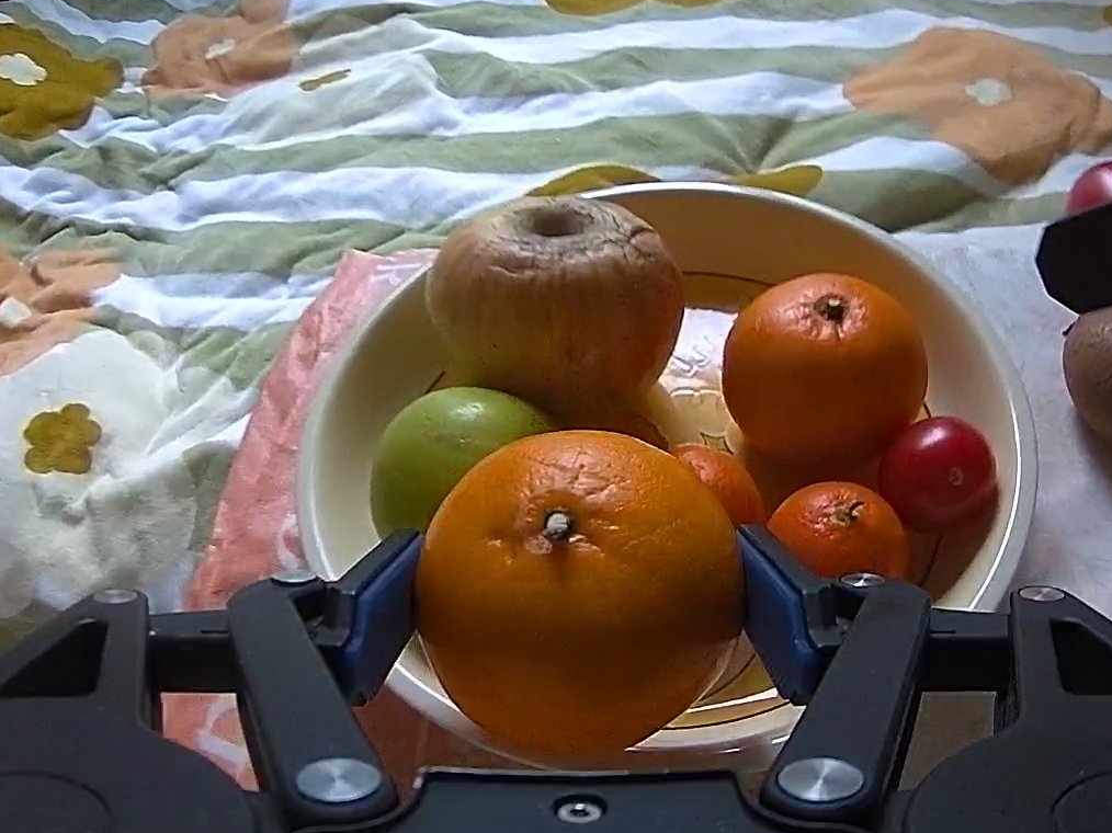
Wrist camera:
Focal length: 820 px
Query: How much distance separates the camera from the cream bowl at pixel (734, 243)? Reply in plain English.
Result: The cream bowl at pixel (734, 243) sits about 0.278 m away.
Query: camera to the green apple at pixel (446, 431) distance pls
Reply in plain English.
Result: Roughly 0.190 m from the viewpoint.
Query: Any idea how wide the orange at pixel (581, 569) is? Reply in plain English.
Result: It's about 0.053 m across.
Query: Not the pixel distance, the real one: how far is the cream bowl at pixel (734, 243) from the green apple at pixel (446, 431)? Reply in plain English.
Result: I get 0.134 m.
